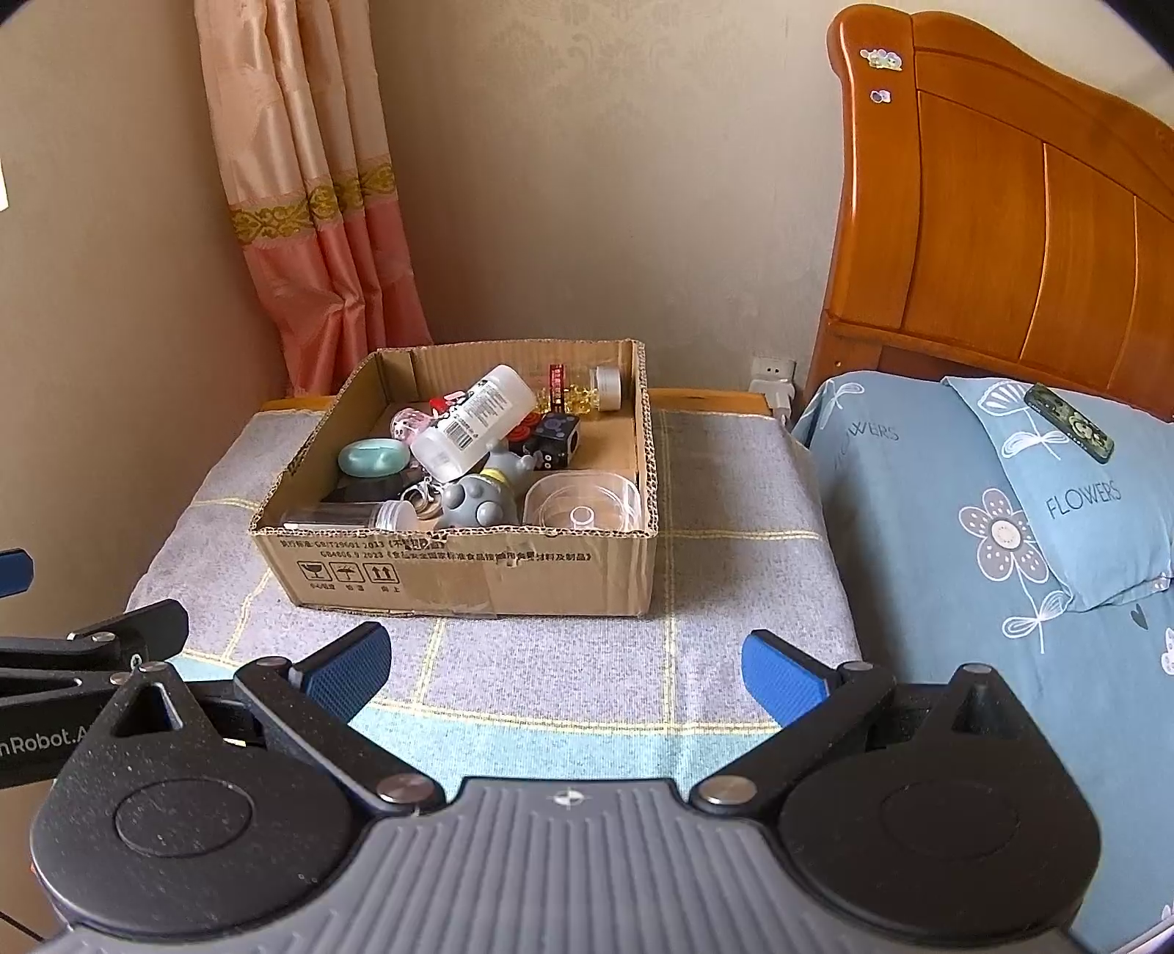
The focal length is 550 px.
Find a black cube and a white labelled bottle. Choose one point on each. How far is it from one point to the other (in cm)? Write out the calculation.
Black cube: at (555, 436), depth ≈ 41.3 cm
White labelled bottle: at (473, 418), depth ≈ 37.1 cm
Offset across the image ≈ 5.6 cm
Depth offset = 41.3 - 37.1 = 4.2 cm
Distance = √(offset across the image² + depth offset²) = √(5.6² + 4.2²) = 7.0 cm
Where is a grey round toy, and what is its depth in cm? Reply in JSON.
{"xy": [478, 501], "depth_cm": 34.8}
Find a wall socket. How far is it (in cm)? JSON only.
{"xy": [773, 374], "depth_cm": 99.8}
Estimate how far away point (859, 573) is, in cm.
53.3
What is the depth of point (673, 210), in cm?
82.6
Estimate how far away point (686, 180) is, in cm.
78.4
